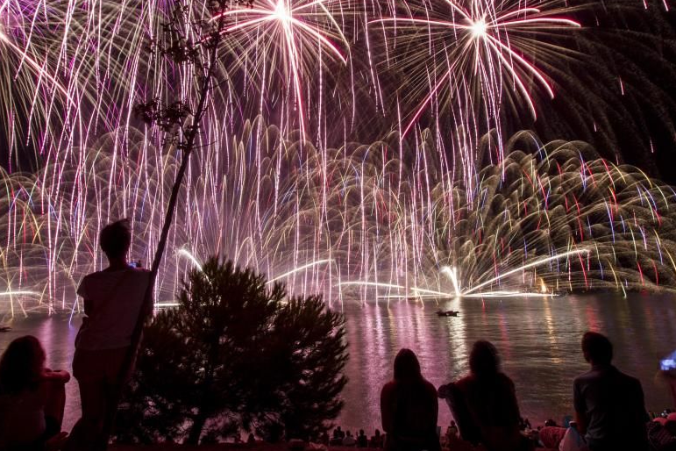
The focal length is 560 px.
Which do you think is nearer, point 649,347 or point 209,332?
point 209,332

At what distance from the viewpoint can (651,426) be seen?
5.64 m

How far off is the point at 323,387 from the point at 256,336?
4.48 feet

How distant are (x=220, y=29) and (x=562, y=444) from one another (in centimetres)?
521

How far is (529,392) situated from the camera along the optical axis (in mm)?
18593

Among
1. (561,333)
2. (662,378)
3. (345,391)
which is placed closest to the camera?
(662,378)

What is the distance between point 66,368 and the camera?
2420cm

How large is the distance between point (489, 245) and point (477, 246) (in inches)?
64.2

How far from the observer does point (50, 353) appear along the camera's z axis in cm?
3045

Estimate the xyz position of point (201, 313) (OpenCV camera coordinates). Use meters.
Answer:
(-2.14, 1.37, 8.69)

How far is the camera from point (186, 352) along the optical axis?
8188 mm

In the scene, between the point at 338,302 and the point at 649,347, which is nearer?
the point at 649,347

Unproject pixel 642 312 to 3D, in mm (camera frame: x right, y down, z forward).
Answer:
(27367, 7847, 52915)

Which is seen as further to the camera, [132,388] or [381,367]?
[381,367]

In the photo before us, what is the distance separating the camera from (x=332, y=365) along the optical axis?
9148mm

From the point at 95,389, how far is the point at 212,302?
4.55m

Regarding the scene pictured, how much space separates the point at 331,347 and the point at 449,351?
21.3 metres

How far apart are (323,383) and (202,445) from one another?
8.73 ft

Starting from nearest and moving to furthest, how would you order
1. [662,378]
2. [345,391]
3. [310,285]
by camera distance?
[662,378]
[345,391]
[310,285]

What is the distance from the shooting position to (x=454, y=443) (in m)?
5.29

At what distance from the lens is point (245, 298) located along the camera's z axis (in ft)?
28.6

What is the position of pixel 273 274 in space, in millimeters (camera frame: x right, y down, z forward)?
(-6619, 4910, 56779)

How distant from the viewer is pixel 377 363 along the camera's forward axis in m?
25.4
